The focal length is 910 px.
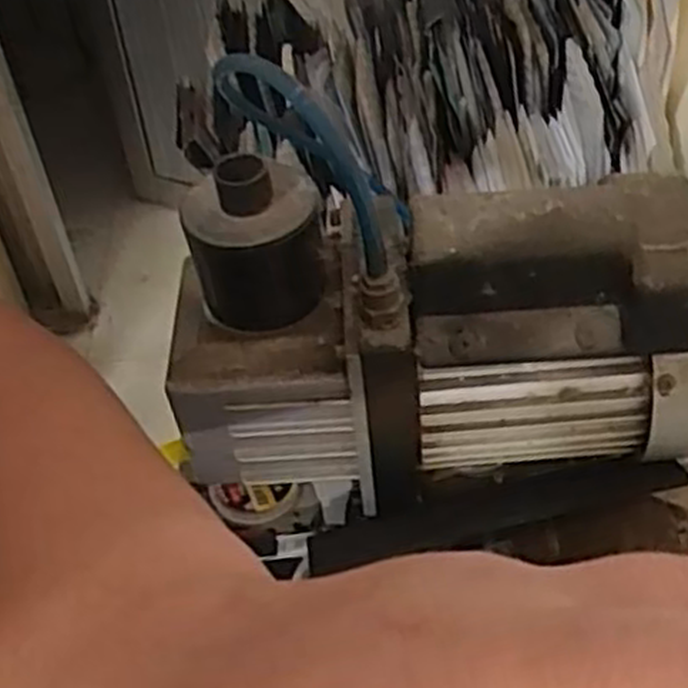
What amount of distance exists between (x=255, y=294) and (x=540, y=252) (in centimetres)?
12.2

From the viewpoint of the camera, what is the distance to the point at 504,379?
1.326ft

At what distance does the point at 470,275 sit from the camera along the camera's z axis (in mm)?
377

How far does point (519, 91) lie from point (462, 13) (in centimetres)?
12.3

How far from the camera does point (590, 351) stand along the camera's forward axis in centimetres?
39.2

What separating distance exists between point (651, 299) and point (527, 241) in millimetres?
57

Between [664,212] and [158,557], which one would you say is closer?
[158,557]

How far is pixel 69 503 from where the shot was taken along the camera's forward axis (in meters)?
0.215

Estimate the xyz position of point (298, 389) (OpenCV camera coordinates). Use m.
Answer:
(-0.019, 0.019, 0.395)

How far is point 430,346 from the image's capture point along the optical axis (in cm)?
39.4

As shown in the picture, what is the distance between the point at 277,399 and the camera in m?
0.399

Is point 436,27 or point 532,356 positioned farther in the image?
point 436,27

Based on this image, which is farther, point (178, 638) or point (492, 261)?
point (492, 261)

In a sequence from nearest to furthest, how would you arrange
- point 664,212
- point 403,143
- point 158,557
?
point 158,557, point 664,212, point 403,143

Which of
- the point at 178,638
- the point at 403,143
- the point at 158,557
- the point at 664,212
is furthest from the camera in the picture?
the point at 403,143

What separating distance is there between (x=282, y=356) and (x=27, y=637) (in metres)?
0.218

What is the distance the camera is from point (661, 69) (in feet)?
2.117

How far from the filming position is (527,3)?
0.813m

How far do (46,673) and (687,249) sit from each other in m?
0.289

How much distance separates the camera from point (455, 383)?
15.92 inches

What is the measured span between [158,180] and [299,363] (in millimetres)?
1969

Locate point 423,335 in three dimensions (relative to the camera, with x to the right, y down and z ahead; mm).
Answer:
(35, -4, 395)

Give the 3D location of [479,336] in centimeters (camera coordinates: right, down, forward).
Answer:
(5.9, -0.3, 39.1)
